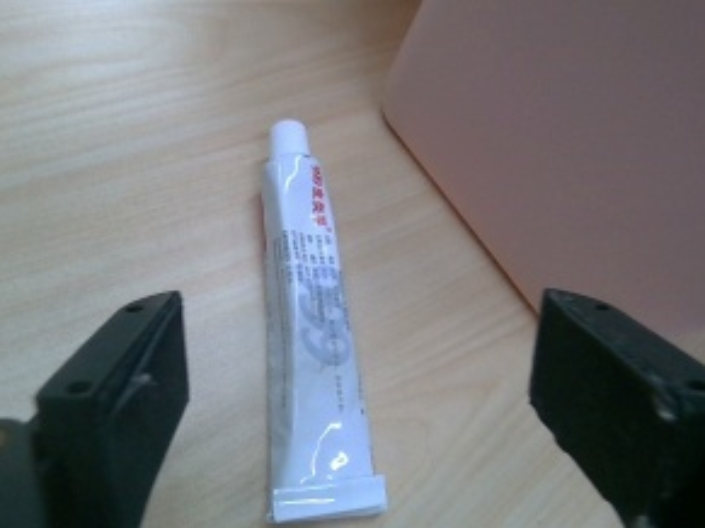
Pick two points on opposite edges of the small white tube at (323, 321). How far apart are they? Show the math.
Physical size: about 10.6 cm
Endpoints: (320, 169), (328, 516)
Apparent size = sqrt((328 - 320)^2 + (516 - 169)^2) = 347 px
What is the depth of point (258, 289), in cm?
17.1
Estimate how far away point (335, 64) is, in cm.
23.2
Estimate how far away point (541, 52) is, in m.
0.156
